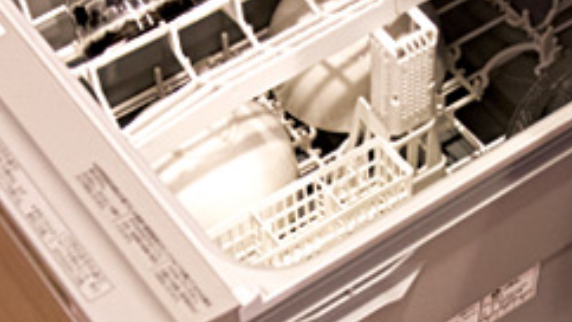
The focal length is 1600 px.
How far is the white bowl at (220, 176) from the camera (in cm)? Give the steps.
Endpoints: (179, 204), (286, 128)
Physical span ≈ 9.0 cm
Span in the image = √((286 - 179)² + (204 - 128)²) = 131 px
Distance = focal length × physical span / span in the image = 1600 × 9.0 / 131 = 109.9 cm
